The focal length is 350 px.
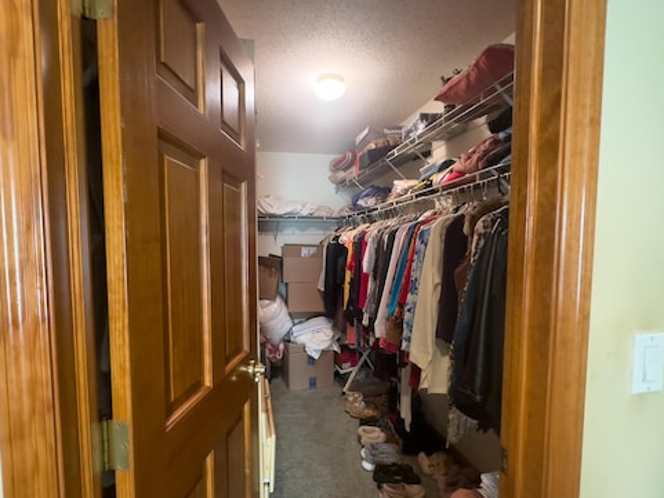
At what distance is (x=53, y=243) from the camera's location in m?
0.48

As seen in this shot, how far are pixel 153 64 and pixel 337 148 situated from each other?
317 centimetres

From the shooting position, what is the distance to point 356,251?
2589mm

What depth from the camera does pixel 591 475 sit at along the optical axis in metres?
0.61

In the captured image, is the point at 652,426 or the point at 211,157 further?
the point at 211,157

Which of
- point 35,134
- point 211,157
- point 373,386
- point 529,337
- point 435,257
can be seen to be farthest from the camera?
point 373,386

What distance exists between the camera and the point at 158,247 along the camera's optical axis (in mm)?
652

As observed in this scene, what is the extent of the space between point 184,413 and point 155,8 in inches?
32.8

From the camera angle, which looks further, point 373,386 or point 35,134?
point 373,386

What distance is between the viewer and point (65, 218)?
51 cm

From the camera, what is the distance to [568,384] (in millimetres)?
587

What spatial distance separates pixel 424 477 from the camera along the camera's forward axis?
1.99 metres

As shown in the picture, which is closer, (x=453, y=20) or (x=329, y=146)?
(x=453, y=20)

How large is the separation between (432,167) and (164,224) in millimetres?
1759

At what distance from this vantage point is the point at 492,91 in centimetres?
152

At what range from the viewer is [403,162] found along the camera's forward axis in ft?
9.59

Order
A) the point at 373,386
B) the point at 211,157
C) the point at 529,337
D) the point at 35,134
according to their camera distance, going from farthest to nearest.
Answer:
the point at 373,386 > the point at 211,157 > the point at 529,337 > the point at 35,134

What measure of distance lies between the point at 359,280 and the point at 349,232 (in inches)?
24.1

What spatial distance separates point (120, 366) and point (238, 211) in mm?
655

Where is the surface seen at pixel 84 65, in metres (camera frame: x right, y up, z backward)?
(-0.42, 0.31, -0.59)

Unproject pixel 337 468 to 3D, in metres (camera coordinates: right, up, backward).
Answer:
(0.03, -1.36, -2.05)

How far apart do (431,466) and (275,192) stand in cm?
291

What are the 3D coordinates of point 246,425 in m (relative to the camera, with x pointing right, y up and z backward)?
(-0.30, -0.61, -1.14)
